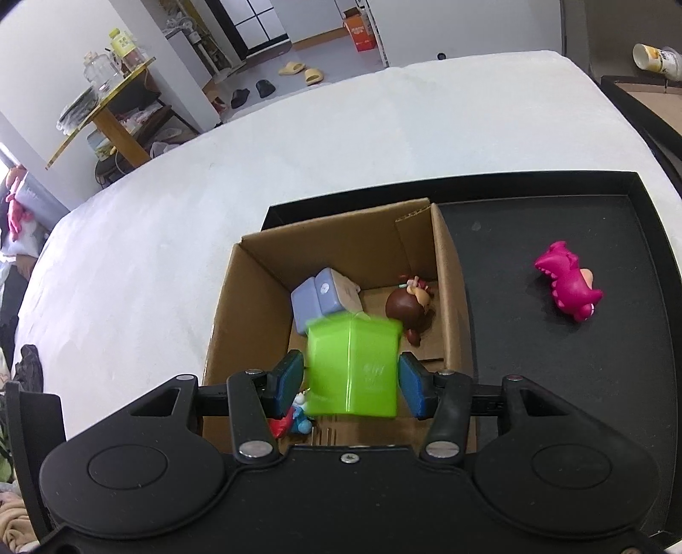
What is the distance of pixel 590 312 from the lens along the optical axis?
0.583ft

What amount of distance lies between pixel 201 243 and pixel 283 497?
1.362 ft

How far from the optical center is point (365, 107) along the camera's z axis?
0.439 m

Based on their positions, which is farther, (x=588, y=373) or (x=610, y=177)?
(x=610, y=177)

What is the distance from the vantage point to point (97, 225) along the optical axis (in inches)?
25.22

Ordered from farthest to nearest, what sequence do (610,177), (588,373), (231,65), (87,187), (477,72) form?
(231,65)
(87,187)
(477,72)
(610,177)
(588,373)

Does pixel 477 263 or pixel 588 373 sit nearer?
pixel 588 373

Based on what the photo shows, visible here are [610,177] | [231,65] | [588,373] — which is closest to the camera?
[588,373]

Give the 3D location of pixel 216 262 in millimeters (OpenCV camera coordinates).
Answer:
(-162, -25, 366)

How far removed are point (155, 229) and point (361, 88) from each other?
0.436m

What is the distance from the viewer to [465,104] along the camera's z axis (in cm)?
36.8

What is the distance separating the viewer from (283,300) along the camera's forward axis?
10.38 inches

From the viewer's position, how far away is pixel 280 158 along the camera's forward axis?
17.33 inches

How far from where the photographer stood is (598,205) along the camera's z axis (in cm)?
22.9

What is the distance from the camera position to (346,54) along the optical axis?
1633mm

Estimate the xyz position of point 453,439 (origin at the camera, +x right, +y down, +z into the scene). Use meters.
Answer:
(0.022, 0.034, 0.060)

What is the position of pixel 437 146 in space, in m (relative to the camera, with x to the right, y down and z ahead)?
(0.104, -0.162, 0.343)

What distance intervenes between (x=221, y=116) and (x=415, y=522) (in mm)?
2122

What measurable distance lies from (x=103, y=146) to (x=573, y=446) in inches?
71.00

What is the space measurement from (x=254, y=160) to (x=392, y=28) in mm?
1162

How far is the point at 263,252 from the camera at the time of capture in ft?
0.760

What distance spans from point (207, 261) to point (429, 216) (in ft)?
0.977

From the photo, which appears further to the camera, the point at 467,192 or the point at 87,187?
the point at 87,187
